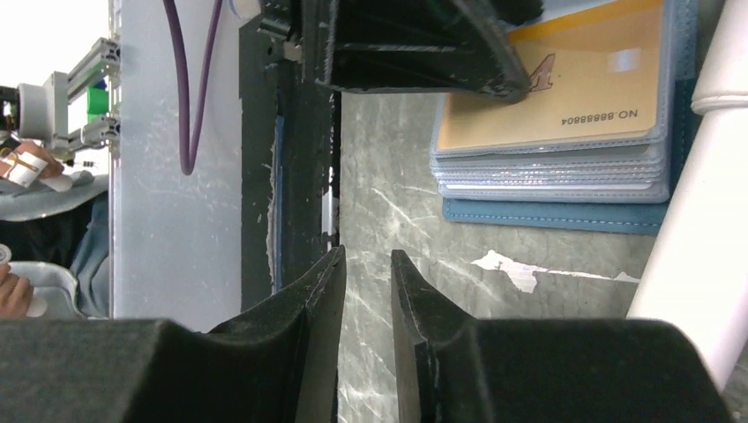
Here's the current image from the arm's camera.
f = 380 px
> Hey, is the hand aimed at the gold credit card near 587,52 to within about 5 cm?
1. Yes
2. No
2. No
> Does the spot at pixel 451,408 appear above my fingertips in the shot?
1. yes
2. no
2. no
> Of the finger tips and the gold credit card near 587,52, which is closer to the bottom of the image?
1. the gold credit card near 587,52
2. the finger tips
2. the finger tips
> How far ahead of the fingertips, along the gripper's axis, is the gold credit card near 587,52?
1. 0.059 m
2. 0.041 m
1. 0.059 m
